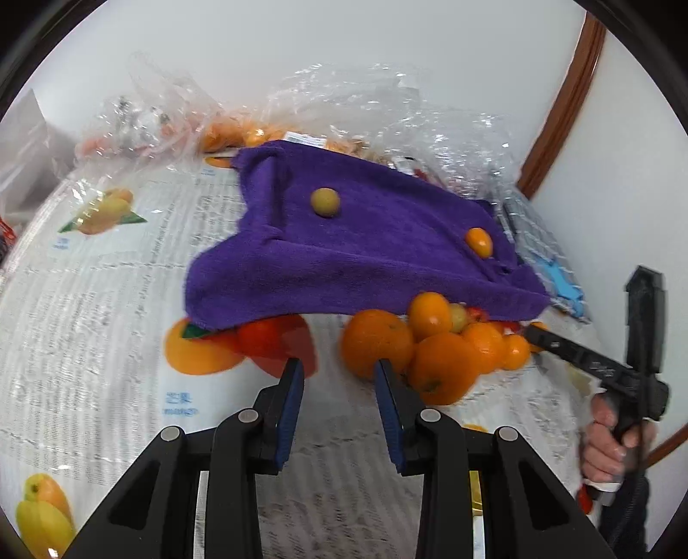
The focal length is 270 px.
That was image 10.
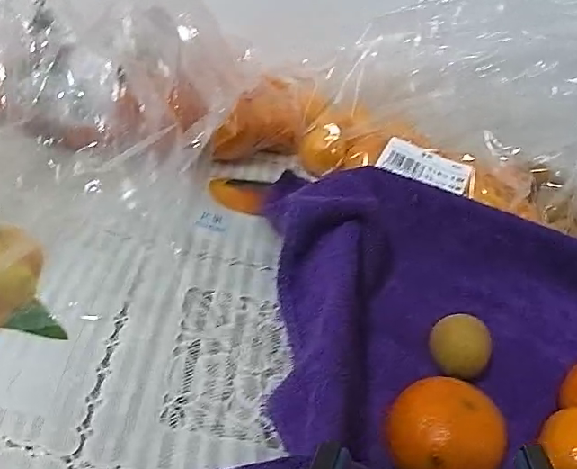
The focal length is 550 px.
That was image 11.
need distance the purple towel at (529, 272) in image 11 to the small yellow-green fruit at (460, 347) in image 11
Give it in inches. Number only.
4.4
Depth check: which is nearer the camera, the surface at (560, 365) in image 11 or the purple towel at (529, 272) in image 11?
surface at (560, 365) in image 11
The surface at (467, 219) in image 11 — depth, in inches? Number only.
11.5
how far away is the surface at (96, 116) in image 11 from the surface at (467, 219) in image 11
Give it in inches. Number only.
8.1
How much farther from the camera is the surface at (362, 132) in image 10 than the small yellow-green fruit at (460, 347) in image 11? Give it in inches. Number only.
5.9
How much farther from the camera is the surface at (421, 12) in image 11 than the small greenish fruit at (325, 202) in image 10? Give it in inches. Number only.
5.3
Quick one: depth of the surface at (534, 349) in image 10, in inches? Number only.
8.3
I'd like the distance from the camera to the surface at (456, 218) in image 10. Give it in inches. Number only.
14.2
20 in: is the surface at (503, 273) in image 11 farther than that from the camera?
no
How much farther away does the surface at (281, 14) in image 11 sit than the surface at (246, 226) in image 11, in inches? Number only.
4.3
